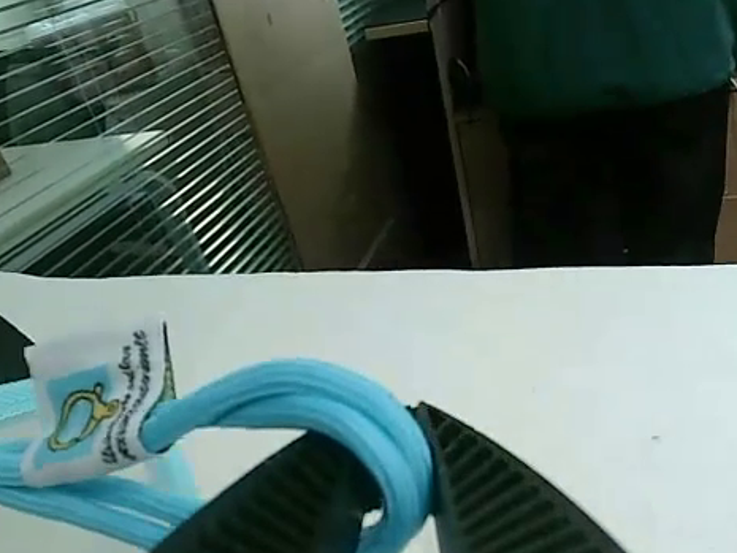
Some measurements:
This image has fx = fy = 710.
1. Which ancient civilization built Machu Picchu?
Machu Picchu was built by the Inca.
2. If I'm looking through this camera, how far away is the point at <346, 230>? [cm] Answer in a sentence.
The point at <346, 230> appears at a camera distance of 161 cm.
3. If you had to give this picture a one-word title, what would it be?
Grasped
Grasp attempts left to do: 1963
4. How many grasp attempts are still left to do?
1963 grasp attempts
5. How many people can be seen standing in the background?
There is one person standing in the background.
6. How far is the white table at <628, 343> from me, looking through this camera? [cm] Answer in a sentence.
The z-distance from the camera to the white table at <628, 343> is 48 cm.
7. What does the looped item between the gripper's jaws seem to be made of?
It seems to be made of soft, stretchy fabric.
